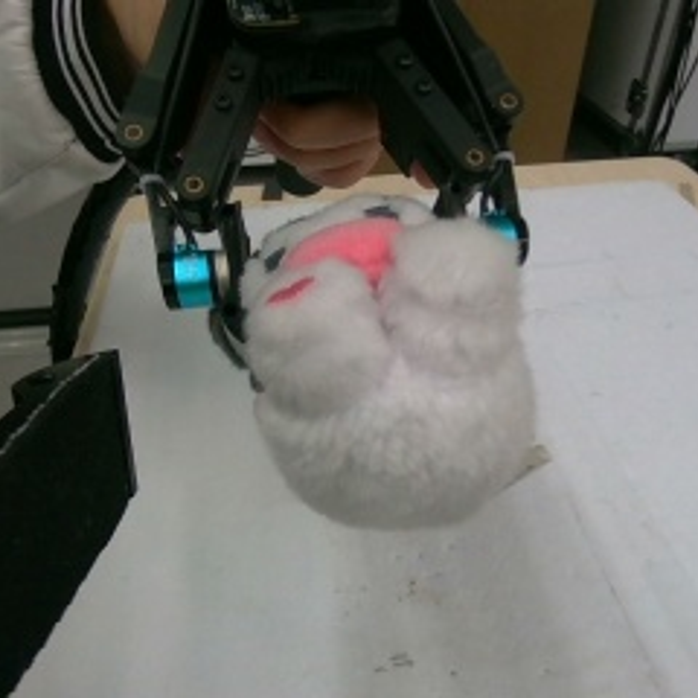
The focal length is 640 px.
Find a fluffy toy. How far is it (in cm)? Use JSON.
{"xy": [379, 283], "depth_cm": 10.5}
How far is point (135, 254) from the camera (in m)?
0.51
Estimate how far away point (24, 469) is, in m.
0.07
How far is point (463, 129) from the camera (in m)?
0.18
